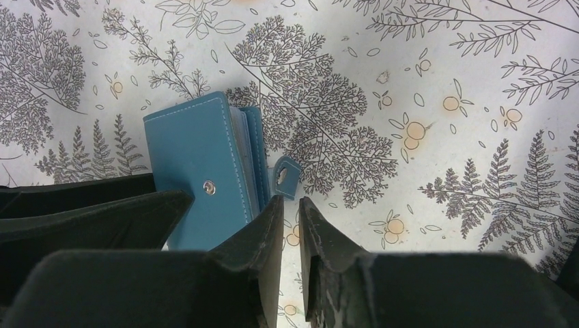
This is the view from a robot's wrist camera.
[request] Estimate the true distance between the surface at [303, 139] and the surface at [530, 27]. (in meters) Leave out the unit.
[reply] 0.136
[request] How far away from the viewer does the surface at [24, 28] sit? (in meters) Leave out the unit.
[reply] 0.216
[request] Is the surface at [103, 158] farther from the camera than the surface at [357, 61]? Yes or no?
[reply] Yes
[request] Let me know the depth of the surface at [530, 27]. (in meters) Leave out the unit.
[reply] 0.156
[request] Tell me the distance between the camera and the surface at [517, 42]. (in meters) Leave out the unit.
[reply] 0.158
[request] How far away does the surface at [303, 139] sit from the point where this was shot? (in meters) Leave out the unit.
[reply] 0.188
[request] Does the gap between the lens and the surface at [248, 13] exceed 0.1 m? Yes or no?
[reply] Yes
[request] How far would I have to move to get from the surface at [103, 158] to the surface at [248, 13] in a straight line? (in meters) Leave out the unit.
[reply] 0.149
